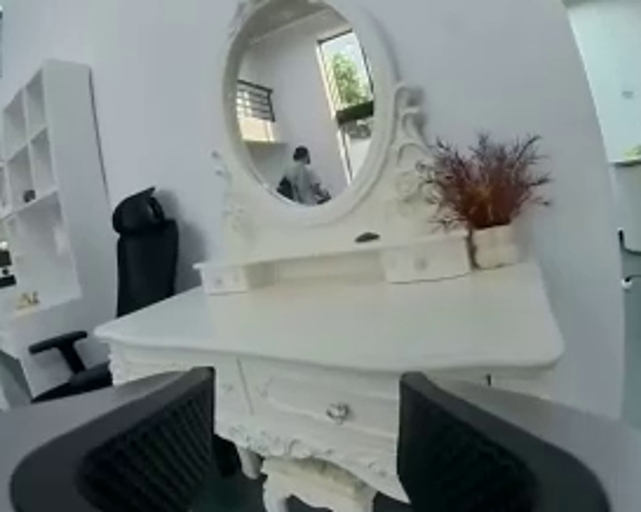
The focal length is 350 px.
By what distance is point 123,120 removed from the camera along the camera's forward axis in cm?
132.1

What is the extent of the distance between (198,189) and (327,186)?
508 millimetres

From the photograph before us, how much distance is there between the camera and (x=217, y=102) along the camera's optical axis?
93.2cm

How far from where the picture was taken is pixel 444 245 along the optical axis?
2.149 ft

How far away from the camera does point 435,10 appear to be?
2.135 feet

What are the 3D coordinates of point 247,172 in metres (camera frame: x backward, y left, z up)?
(-0.961, 0.205, 0.231)

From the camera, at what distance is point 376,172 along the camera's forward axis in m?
0.79

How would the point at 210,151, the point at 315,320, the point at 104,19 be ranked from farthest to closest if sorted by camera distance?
the point at 104,19, the point at 210,151, the point at 315,320

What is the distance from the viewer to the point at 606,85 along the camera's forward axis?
8.060ft

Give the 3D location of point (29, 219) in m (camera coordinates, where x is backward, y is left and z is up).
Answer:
(-1.594, 1.573, 0.153)

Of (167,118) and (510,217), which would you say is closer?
(510,217)

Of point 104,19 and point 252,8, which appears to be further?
point 104,19

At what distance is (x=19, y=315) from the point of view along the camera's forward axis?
113.1 cm

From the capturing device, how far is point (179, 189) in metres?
1.21

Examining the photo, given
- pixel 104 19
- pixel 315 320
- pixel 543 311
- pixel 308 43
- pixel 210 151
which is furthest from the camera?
pixel 104 19

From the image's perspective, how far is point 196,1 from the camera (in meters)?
0.98

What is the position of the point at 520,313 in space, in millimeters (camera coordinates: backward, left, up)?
(-451, -270, -83)

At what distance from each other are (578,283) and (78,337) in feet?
5.23

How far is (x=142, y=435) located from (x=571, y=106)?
0.81 m

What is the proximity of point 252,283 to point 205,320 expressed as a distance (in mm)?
206

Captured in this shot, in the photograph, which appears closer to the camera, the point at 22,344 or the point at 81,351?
the point at 22,344

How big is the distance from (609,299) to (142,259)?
4.559ft

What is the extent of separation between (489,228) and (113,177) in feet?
4.97
